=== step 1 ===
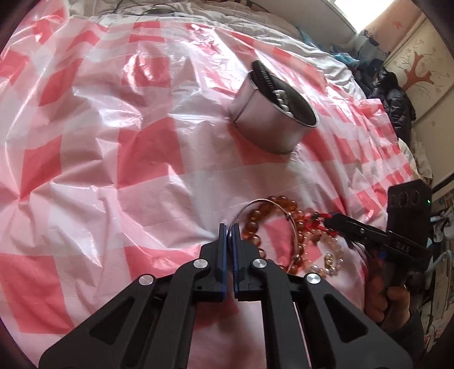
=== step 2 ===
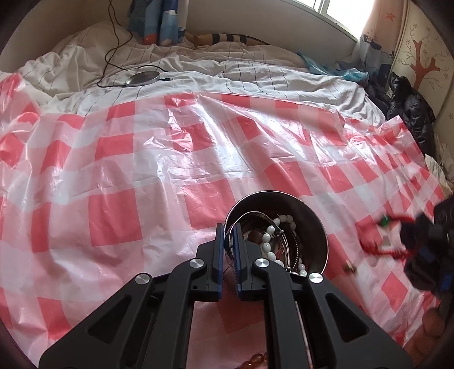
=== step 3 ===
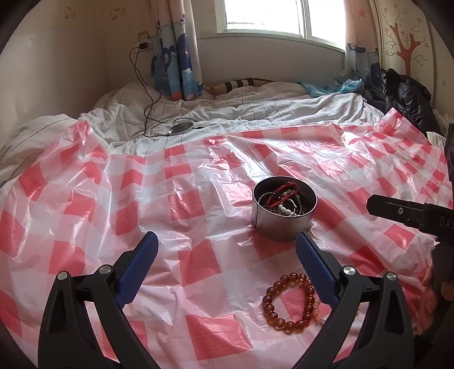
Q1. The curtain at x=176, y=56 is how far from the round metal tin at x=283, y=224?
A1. ~88.1 cm

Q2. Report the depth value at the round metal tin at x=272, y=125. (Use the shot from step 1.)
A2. ~15.8 cm

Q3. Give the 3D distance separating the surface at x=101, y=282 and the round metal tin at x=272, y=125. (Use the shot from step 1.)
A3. ~18.2 cm

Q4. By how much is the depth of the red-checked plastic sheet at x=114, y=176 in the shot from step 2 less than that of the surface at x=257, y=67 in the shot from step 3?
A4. 75.2 cm

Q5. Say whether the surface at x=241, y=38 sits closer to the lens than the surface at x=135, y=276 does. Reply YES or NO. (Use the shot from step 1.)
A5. NO

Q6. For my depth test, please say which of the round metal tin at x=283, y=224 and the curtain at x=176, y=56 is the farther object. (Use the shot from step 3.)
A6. The curtain

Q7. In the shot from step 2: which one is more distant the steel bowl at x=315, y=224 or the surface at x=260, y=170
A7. The surface at x=260, y=170

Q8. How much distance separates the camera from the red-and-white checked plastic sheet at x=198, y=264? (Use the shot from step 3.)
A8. ~21.5 cm

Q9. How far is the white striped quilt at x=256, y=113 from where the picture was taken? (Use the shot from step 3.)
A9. ~68.8 cm

